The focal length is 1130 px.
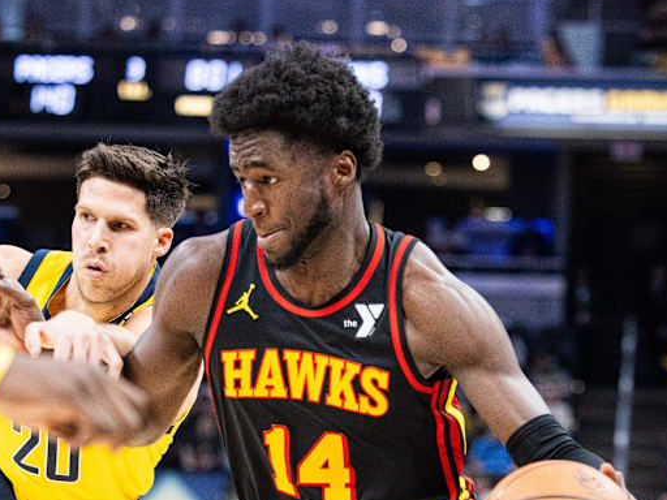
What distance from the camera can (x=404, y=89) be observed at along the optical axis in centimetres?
1232

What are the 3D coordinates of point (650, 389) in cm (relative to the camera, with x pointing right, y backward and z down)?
(400, -1420, 176)

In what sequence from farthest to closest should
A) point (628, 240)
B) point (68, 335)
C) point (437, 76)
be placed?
point (628, 240) → point (437, 76) → point (68, 335)

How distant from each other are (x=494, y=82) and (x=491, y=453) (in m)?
4.62

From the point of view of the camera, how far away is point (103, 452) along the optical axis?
381 centimetres

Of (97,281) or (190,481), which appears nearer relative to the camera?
(97,281)

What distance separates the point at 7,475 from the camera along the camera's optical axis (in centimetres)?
384

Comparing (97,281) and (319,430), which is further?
(97,281)

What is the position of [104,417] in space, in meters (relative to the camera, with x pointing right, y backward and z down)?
(-0.46, -2.29, 0.34)

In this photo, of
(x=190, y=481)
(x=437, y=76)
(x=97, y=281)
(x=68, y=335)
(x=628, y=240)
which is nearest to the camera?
(x=68, y=335)

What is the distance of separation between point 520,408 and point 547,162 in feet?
44.6

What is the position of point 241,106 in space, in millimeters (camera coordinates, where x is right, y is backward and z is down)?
(-254, -3136, -398)

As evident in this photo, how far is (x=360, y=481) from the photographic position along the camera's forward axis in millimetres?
3203

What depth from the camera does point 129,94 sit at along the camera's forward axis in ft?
41.0

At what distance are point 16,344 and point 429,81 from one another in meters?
10.3

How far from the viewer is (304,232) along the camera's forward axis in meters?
3.16

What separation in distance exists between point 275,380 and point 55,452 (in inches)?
39.7

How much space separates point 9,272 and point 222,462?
7607 mm

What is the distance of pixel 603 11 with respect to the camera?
1583cm

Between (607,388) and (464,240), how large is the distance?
2725 millimetres

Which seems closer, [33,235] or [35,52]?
[35,52]

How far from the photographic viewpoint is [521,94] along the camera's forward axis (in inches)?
528

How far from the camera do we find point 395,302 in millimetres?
3181
